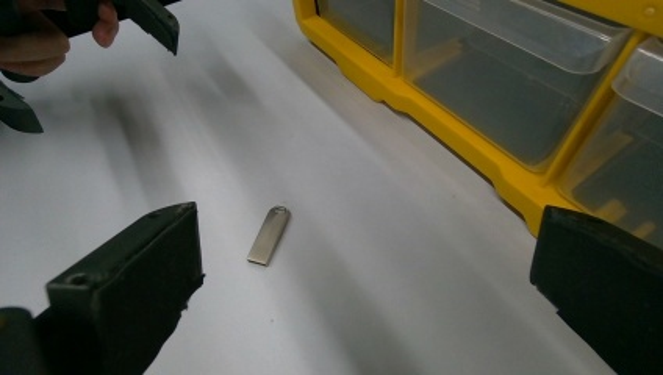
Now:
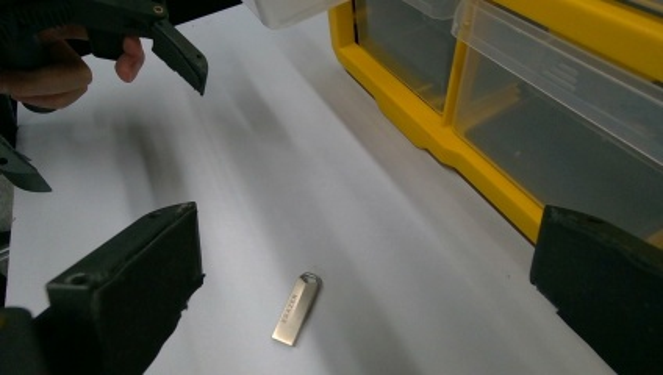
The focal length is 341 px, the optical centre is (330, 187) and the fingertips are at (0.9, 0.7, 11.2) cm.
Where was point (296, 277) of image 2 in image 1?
[267, 211]
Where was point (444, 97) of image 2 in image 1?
[394, 51]
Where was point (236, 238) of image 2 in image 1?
[212, 185]
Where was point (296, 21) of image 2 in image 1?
out of view
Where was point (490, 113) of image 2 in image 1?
[435, 64]
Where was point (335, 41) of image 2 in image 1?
[298, 14]
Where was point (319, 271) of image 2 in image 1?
[288, 205]
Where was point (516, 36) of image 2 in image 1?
out of view
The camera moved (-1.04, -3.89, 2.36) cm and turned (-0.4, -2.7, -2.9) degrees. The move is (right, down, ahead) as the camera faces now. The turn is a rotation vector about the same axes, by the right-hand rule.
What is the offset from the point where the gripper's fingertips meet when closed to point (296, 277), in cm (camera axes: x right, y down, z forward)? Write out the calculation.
In image 1: (267, 211)
Lens distortion: small
Without the rotation = (267, 211) rotated by (0.4, 2.7, 2.9) degrees = (282, 206)
Shift in y = 206 - 277 = -71 px
Pixels from centre = 206 - 187 = 19 px
Depth = (focal length * move down - pixels from centre * move ahead) / shift = (341 * (-3.89) - 19 * 2.36) / (-71) = (-1326.49 - 44.84) / (-71) = -1371.33 / (-71) = 19.3 cm
Right of the camera = (x - centre x) * depth / focal length = (296 - 330) * 19.3 / 341 = -1.9 cm
Down from the camera = (y - centre y) * depth / focal length = (277 - 187) * 19.3 / 341 = 5.1 cm
From the fingertips = (right, down, depth) - fingertips = (-1.9, 5.1, 19.3) - (0.9, 0.7, 11.2) = (-2.8, 4.4, 8.1) cm
Would the fingertips close on that exact spot? no
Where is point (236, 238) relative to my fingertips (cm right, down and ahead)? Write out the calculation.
In image 1: (212, 185)
Lens distortion: small
Without the rotation = (212, 185) rotated by (0.4, 2.7, 2.9) degrees = (230, 177)
Shift in y = 177 - 238 = -61 px
Pixels from centre = 177 - 187 = -10 px
Depth = (focal length * move down - pixels from centre * move ahead) / shift = (341 * (-3.89) - (-10) * 2.36) / (-61) = (-1326.49 - (-23.6)) / (-61) = -1302.89 / (-61) = 21.4 cm
Right of the camera = (x - centre x) * depth / focal length = (236 - 330) * 21.4 / 341 = -5.9 cm
Down from the camera = (y - centre y) * depth / focal length = (238 - 187) * 21.4 / 341 = 3.2 cm
From the fingertips = (right, down, depth) - fingertips = (-5.9, 3.2, 21.4) - (0.9, 0.7, 11.2) = (-6.8, 2.5, 10.2) cm
Would the fingertips close on that exact spot? no
